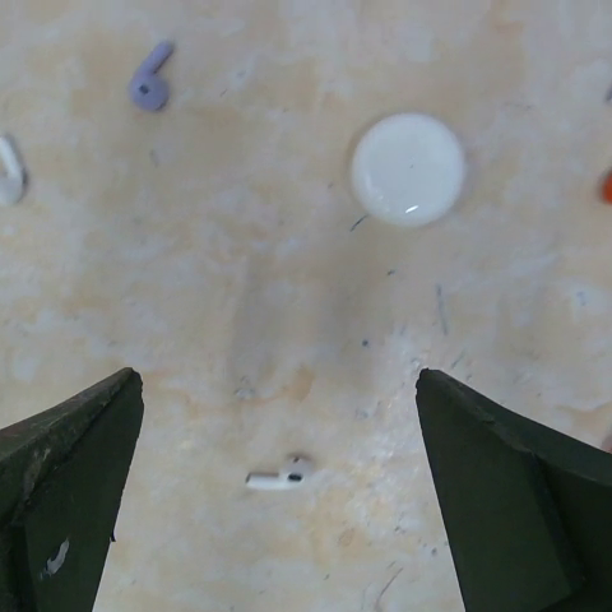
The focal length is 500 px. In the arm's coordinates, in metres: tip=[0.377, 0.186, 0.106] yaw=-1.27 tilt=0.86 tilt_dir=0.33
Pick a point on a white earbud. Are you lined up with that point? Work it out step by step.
White earbud: at (5, 188)
Spot straight below the gripper: (290, 349)
Error right in the image ≈ -0.134 m
Error up in the image ≈ 0.075 m
Image right, in the arm's axes = (cos(yaw), sin(yaw)) = (cos(-1.27), sin(-1.27)) = (0.296, -0.955)
Image up, in the arm's axes = (-sin(yaw), cos(yaw)) = (0.955, 0.296)
Move = error right * image right + error up * image up = -0.134 * (0.296, -0.955) + 0.075 * (0.955, 0.296) = (0.032, 0.150) m
Goal = tip + move = (0.377, 0.186) + (0.032, 0.150) = (0.409, 0.336) m
Distance to move = sqrt(0.032^2 + 0.150^2) = 0.153 m
Lined up (within 0.02 m)? 0.153 >= 0.02, so no
